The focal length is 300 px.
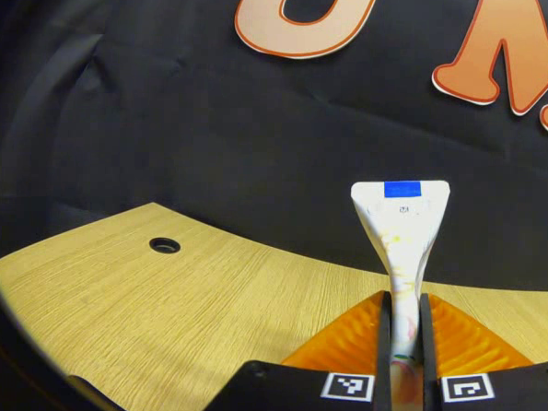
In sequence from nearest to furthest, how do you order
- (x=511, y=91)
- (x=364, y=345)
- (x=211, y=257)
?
(x=364, y=345)
(x=511, y=91)
(x=211, y=257)

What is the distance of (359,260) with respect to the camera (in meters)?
0.555

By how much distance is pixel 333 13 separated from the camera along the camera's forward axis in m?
0.399

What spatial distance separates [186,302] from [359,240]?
0.339 metres

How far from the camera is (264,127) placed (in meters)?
0.519

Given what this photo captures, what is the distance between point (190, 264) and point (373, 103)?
43.8 cm

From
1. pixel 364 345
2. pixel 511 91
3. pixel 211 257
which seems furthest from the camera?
pixel 211 257

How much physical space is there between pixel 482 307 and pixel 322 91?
0.541 m

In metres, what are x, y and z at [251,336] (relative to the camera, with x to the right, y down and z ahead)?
(-0.046, 0.191, 0.355)

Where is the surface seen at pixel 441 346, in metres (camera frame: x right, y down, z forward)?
(0.050, 0.058, 0.079)

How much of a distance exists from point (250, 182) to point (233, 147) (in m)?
0.082

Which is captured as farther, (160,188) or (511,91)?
(160,188)

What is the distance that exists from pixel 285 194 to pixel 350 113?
20.6cm

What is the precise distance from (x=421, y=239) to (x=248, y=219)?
0.500 m

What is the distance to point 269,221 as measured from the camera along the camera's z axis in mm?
587

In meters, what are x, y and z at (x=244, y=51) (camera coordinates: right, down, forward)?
(-0.081, -0.312, 0.487)

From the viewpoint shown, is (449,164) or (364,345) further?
(449,164)

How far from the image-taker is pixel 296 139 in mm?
504

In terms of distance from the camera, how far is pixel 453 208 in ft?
1.465

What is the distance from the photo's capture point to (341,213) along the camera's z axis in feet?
1.731

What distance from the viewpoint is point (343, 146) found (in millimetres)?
478

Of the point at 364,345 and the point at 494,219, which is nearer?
the point at 364,345

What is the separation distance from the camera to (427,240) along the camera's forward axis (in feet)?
0.382
